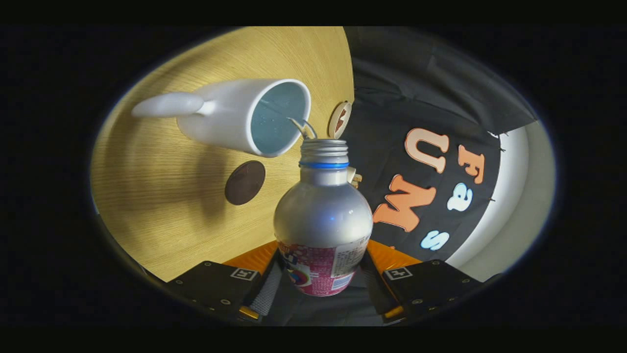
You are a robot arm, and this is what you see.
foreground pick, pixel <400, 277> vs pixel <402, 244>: pixel <400, 277>
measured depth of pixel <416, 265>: 0.071m
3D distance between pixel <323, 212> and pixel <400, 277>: 0.067m
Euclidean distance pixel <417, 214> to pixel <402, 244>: 0.222m
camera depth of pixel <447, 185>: 0.735m
